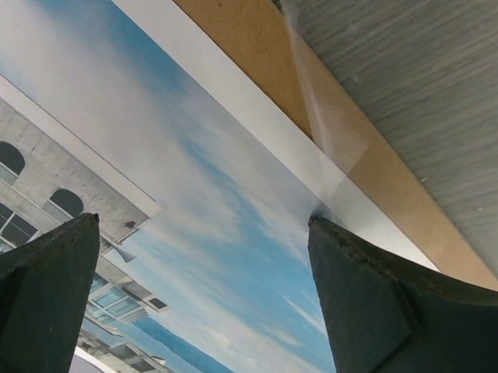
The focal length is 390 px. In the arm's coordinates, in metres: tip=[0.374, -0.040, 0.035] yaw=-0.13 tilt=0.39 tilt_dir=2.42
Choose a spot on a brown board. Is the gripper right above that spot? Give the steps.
Brown board: at (243, 38)
Where the gripper would land: (214, 197)
Error right in the picture ≈ 0.008 m
Error up in the picture ≈ 0.067 m
Picture right, in the arm's axes = (cos(yaw), sin(yaw)) = (cos(-0.13), sin(-0.13)) = (0.992, -0.130)
Picture up, in the arm's axes = (-sin(yaw), cos(yaw)) = (0.130, 0.992)
Move = error right × picture right + error up × picture up = 0.008 × (0.992, -0.130) + 0.067 × (0.130, 0.992) = (0.017, 0.065) m
Target = tip + move = (0.374, -0.040) + (0.017, 0.065) = (0.391, 0.025) m
Length of the move = √(0.017² + 0.065²) = 0.067 m
Lined up (within 0.02 m)? 0.067 ≥ 0.02, so no
